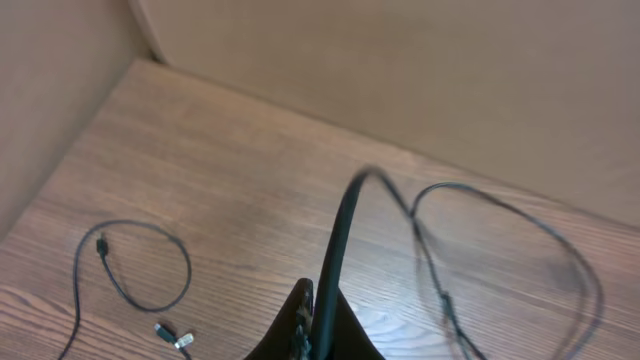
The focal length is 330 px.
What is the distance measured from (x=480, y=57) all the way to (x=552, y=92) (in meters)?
0.091

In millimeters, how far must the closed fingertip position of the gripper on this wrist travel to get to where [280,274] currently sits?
365

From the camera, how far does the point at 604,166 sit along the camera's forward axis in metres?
0.424

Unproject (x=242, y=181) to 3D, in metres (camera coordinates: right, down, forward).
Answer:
(-0.118, 0.001, 0.489)

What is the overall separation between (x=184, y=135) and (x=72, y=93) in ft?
0.534

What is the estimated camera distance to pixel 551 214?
51.5cm

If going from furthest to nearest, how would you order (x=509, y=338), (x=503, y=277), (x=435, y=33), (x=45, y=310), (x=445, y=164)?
(x=445, y=164) > (x=503, y=277) > (x=509, y=338) > (x=45, y=310) > (x=435, y=33)

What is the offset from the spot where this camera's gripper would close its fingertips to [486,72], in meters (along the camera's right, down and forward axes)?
(0.185, -0.154, 0.264)

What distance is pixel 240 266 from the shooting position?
0.442 meters

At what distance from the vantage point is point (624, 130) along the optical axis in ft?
1.200

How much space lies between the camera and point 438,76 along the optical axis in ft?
1.265

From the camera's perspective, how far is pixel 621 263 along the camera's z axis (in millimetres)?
495

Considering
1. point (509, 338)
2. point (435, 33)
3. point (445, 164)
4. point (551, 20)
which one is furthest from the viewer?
point (445, 164)

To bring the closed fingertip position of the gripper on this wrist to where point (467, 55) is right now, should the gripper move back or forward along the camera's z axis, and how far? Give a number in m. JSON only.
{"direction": "forward", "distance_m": 0.253}

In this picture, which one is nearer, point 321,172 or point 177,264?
point 177,264

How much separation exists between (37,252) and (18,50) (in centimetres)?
25.3

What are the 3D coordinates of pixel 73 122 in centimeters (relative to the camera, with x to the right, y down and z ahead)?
(-37.4, -8.8, 48.6)

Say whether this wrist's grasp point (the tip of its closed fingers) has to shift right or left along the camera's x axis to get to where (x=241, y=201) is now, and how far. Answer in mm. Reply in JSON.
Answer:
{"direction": "left", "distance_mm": 115}

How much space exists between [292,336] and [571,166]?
52.1 centimetres

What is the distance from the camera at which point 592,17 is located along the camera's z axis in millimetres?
276

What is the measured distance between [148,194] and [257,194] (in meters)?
0.156

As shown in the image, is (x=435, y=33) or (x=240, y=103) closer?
(x=435, y=33)

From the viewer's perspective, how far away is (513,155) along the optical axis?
465mm

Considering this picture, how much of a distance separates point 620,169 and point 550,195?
107 mm

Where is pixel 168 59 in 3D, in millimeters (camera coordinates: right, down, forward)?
(-255, -202, 540)

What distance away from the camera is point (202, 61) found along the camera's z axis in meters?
0.513

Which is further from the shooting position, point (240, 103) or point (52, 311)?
point (240, 103)
